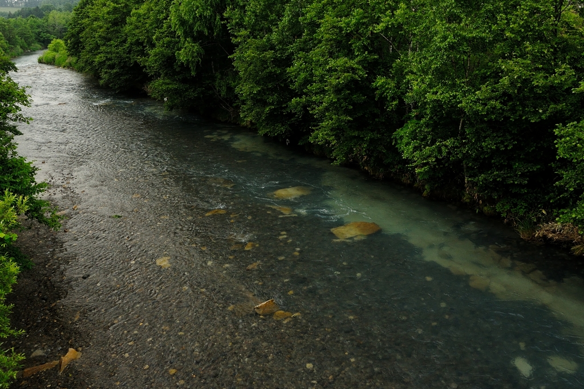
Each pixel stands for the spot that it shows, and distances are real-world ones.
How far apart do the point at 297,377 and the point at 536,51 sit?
11801 millimetres

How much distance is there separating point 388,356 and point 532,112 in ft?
29.7

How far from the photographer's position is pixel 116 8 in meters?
42.0

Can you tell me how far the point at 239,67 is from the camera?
23.9 metres

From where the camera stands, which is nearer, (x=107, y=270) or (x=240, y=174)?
(x=107, y=270)

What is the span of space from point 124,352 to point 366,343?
5.64 m

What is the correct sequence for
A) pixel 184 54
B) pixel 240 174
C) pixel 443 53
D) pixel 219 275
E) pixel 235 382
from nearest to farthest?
1. pixel 235 382
2. pixel 219 275
3. pixel 443 53
4. pixel 240 174
5. pixel 184 54

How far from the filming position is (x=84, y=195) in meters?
17.3

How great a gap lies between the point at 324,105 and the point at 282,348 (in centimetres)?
1220

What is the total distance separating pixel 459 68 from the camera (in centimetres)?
1466

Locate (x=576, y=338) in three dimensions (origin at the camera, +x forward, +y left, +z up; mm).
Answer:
(9719, -7039, -3558)

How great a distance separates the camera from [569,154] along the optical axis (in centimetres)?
1134

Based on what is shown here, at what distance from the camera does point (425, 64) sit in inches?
586

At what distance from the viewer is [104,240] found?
13.6 m

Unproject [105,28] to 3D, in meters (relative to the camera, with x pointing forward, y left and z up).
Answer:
(42.53, 20.20, 17.98)

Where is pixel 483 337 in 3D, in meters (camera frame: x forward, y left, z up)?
(9.77, -4.75, -3.56)

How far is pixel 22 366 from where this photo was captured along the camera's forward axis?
327 inches

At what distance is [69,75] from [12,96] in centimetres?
5645

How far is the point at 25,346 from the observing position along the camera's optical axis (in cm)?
902

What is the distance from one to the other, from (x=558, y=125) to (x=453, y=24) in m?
4.96

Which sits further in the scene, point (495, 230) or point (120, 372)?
point (495, 230)

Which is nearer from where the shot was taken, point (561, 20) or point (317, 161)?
point (561, 20)

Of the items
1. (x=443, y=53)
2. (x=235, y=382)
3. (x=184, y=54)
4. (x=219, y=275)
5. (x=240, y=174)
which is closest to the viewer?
(x=235, y=382)
